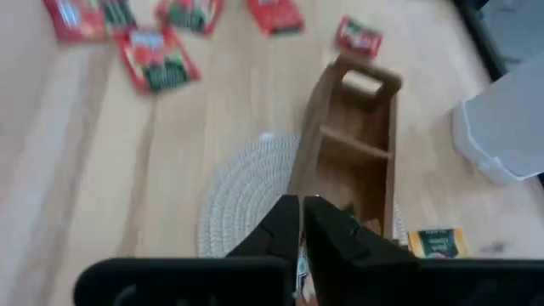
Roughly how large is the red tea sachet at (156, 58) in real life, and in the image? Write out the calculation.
True size: about 6.3 cm
Edges: (129, 70), (182, 47)
Apparent size = sqrt((182 - 129)^2 + (70 - 47)^2) = 58 px
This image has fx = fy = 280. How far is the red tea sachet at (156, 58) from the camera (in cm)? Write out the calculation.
Distance from the camera = focal length * true size / apparent size = 280 * 6.3 / 58 = 30.4 cm
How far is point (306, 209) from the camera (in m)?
0.092
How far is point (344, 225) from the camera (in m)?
0.075
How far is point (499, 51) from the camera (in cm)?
46.2
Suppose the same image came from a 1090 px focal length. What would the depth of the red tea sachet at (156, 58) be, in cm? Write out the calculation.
Distance from the camera = focal length * true size / apparent size = 1090 * 6.3 / 58 = 118.4 cm
